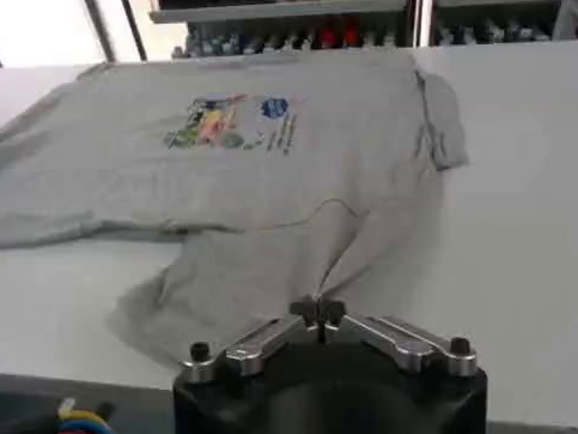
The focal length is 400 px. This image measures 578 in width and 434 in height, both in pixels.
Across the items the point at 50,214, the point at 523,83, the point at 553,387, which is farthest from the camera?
the point at 523,83

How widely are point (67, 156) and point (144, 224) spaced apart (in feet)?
0.646

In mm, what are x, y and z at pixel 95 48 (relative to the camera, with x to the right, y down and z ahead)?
(-1076, -933, 2259)

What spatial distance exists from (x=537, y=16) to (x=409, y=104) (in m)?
1.241

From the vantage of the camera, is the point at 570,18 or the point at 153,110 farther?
the point at 570,18

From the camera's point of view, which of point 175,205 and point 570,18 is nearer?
point 175,205

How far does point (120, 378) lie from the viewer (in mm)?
236

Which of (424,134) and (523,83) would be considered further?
(523,83)

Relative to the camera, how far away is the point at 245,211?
34.4 cm

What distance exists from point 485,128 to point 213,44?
1.316 meters

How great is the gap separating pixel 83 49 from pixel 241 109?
2.224 m

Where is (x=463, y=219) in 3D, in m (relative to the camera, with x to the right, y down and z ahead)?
(0.139, 0.002, 0.308)

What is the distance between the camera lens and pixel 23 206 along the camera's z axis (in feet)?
1.290

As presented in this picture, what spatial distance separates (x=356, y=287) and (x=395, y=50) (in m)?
0.497

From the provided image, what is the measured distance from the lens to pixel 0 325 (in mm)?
281

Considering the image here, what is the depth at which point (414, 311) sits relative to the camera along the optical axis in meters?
0.248

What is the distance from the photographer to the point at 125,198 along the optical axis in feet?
1.245

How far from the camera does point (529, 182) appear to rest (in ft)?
1.099

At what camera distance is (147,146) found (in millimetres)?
461

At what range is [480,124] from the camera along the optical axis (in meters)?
0.423

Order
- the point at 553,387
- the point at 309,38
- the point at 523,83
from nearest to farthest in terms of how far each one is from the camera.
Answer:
1. the point at 553,387
2. the point at 523,83
3. the point at 309,38

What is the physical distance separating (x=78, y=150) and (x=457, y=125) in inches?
17.13

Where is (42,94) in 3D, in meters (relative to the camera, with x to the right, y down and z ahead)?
(-0.400, -0.199, 0.663)
